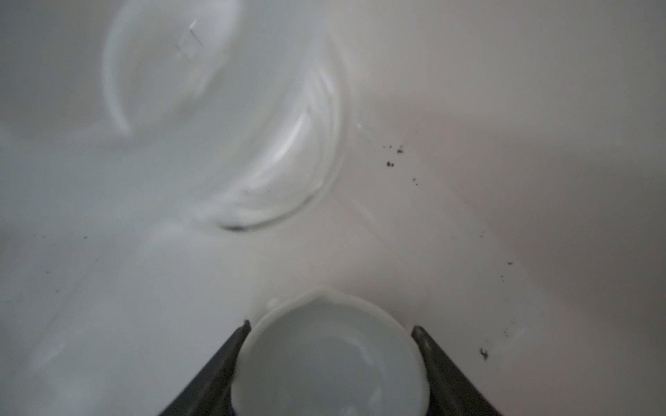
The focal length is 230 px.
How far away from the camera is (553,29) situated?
3.69 inches

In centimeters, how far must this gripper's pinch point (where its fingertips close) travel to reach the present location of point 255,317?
3.5

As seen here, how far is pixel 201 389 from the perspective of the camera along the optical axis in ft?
0.209

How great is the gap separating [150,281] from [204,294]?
22 mm

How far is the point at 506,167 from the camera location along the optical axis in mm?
100

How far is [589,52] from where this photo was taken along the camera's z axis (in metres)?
0.095

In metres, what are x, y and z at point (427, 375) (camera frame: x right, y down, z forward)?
(0.030, 0.050, 0.074)

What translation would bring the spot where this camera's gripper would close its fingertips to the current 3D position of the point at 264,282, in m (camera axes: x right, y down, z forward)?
(-0.029, -0.020, 0.008)

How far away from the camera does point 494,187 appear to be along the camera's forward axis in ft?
0.330

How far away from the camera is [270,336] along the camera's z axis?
0.079 meters

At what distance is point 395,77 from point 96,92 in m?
0.117

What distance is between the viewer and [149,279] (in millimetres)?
98

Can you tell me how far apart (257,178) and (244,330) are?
0.055 meters

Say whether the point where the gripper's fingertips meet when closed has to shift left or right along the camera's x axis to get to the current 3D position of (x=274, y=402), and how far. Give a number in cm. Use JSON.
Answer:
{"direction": "left", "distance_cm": 1.9}

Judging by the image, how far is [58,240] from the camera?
0.094m

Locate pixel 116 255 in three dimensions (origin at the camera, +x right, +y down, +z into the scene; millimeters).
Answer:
(-89, 19, 96)

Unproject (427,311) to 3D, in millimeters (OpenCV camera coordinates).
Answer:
(44, 44, 106)

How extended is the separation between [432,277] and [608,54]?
0.368 ft

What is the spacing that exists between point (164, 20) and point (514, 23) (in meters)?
0.137

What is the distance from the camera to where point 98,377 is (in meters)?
0.103
